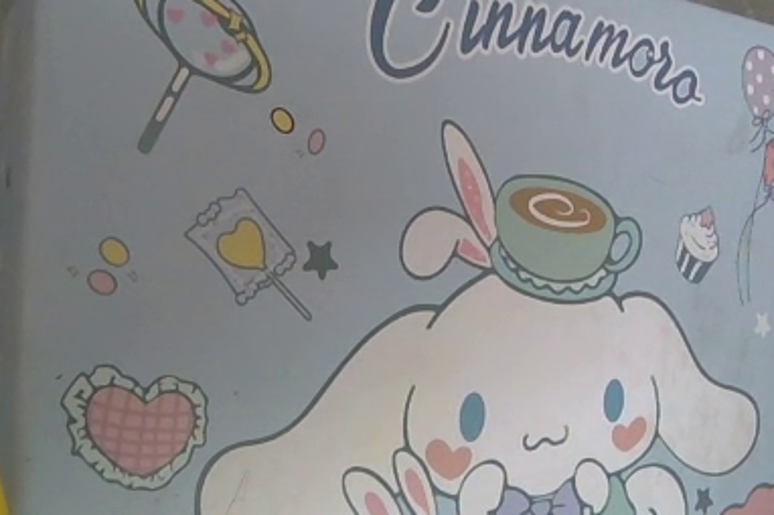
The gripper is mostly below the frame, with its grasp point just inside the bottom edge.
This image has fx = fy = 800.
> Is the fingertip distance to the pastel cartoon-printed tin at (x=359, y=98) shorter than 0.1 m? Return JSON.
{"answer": true}
